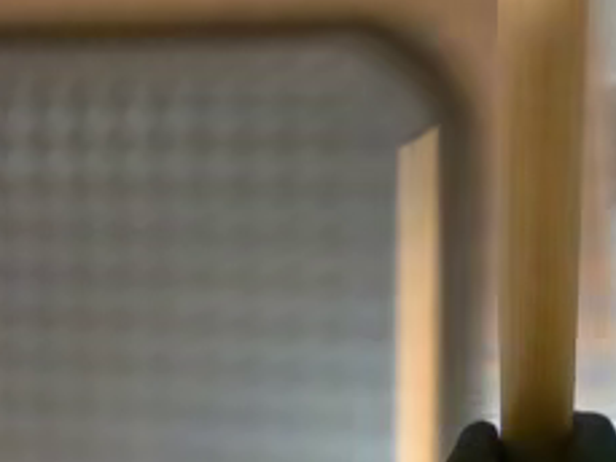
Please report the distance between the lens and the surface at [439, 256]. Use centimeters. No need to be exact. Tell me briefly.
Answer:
The z-distance from the camera to the surface at [439, 256] is 32 centimeters.
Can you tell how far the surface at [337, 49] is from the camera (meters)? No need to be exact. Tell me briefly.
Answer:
The surface at [337, 49] sits 0.33 meters from the camera.
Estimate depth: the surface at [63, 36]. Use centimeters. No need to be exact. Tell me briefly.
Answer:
The depth of the surface at [63, 36] is 38 centimeters.
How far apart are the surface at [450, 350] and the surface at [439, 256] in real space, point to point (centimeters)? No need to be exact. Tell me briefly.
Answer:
Measured point to point, the surface at [450, 350] and the surface at [439, 256] are 4 centimeters apart.
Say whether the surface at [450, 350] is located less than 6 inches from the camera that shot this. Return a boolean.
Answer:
False
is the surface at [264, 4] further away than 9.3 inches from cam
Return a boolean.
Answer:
True
